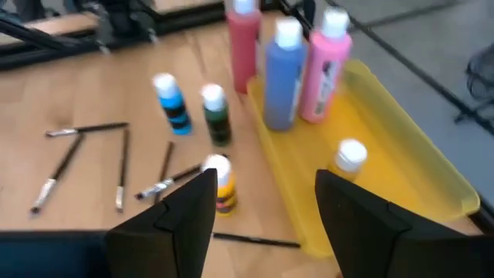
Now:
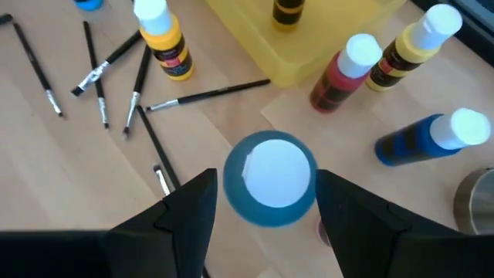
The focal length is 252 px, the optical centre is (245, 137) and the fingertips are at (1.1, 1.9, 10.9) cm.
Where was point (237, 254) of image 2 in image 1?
out of view
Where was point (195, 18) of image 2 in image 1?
[253, 165]
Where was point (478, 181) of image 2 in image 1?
out of view
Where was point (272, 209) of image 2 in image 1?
out of view
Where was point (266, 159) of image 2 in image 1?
out of view
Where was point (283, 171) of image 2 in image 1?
out of view
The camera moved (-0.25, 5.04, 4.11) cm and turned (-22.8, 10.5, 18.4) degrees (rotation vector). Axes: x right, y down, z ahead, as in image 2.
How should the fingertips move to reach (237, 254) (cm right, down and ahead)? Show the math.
Match in image 1: out of view, so can't triangulate
Depth by eye ≈ 24.2 cm
Right of the camera = (x - centre x) · depth / focal length = (237 - 245) · 24.2 / 252 = -0.8 cm
Down from the camera = (y - centre y) · depth / focal length = (254 - 137) · 24.2 / 252 = 11.2 cm
Offset = (right, down, depth) - fingertips = (-0.8, 11.2, 24.2) - (1.1, 1.9, 10.9) = (-1.9, 9.3, 13.3) cm
Between the fingers? no
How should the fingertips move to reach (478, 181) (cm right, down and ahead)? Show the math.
Match in image 1: out of view, so can't triangulate
Depth by eye ≈ 24.3 cm
Right of the camera ≈ 22.7 cm
Down from the camera ≈ 4.3 cm
Offset = (right, down, depth) - fingertips = (22.7, 4.3, 24.3) - (1.1, 1.9, 10.9) = (21.6, 2.4, 13.4) cm
Between the fingers? no
